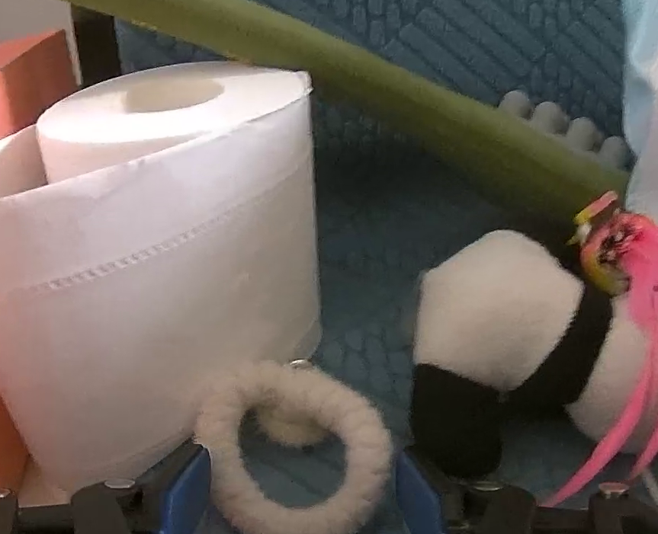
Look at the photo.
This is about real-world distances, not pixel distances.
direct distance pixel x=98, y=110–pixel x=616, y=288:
18.3 cm
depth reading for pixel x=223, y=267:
16.7 cm
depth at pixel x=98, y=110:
18.1 cm
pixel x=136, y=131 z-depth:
15.5 cm
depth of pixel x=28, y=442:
16.5 cm
